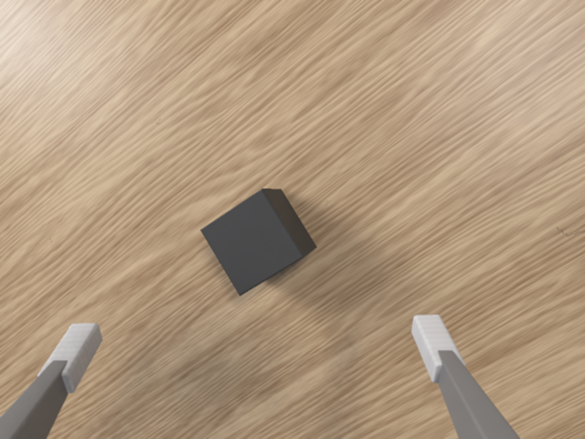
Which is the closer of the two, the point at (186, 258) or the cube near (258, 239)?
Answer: cube near (258, 239)
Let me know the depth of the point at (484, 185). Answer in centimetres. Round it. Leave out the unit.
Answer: 23
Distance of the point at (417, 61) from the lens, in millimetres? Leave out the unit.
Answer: 234
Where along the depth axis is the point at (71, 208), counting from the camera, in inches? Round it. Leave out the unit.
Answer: 11
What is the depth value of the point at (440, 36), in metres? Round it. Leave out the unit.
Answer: 0.23
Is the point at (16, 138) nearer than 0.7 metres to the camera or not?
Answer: yes
